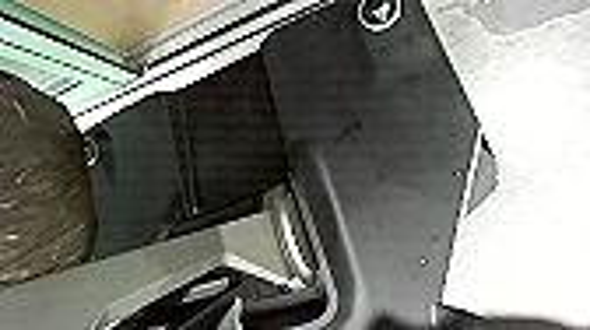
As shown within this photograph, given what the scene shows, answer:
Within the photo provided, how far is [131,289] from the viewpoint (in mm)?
184

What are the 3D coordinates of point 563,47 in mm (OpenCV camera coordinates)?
(499, -219, 589)

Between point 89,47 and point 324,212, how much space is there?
0.71 meters

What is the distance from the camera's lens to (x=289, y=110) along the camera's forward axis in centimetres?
46.4

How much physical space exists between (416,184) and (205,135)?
1.073ft

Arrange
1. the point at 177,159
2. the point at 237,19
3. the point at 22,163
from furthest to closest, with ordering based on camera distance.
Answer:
the point at 237,19 → the point at 177,159 → the point at 22,163

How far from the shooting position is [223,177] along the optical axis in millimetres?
491

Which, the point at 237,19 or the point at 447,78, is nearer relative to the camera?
the point at 447,78

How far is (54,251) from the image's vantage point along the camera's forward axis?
266mm

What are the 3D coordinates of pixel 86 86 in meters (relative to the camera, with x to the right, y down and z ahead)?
(-0.554, -0.211, 0.846)

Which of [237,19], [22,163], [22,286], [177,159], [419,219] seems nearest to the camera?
[22,286]

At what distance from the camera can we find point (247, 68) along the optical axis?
500 mm

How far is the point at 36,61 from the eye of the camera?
701 mm

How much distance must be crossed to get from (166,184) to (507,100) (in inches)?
25.60

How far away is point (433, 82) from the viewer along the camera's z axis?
41.3cm

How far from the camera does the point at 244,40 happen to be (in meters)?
0.79

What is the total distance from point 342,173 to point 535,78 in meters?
0.46

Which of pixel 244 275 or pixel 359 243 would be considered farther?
pixel 359 243

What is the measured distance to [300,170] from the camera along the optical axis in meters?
0.45

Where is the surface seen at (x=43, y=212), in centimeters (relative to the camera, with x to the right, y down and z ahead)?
(-21.3, 4.0, 27.0)

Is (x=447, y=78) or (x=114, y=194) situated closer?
(x=447, y=78)

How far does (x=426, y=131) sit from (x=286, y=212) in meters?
0.21

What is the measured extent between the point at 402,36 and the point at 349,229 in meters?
0.27
